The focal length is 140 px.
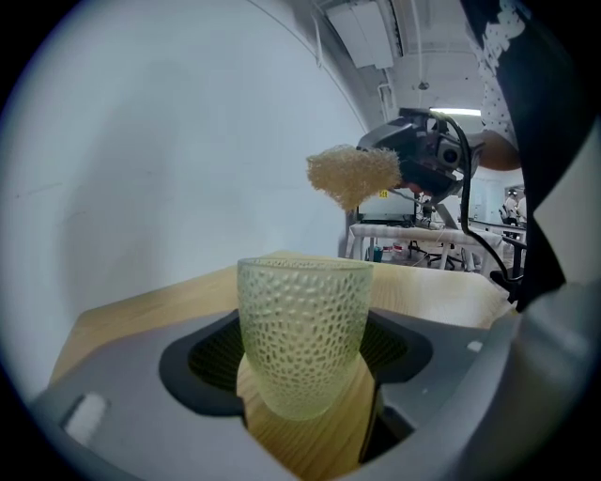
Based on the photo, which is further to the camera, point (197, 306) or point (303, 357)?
point (197, 306)

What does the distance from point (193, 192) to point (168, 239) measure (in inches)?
4.72

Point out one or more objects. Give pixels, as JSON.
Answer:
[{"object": "scrubber", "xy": [353, 175]}]

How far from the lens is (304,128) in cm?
57.4

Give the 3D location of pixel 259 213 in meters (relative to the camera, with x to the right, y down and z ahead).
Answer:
(-0.130, -0.085, 0.438)

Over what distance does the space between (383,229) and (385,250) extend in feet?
4.98

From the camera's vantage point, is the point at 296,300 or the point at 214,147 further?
the point at 214,147

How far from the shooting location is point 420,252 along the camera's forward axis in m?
2.00

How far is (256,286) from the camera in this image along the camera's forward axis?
0.253 ft

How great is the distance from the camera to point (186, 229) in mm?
269

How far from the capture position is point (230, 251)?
0.37 m

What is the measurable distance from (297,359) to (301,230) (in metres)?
0.56

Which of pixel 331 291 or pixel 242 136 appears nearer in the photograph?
pixel 331 291

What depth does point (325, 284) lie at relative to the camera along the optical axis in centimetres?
7.3

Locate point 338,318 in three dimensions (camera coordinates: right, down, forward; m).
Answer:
(0.023, 0.046, 0.075)

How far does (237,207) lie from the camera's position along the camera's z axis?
37.3 cm

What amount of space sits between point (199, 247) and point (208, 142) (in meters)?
0.27

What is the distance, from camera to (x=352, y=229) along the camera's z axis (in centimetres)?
88.3
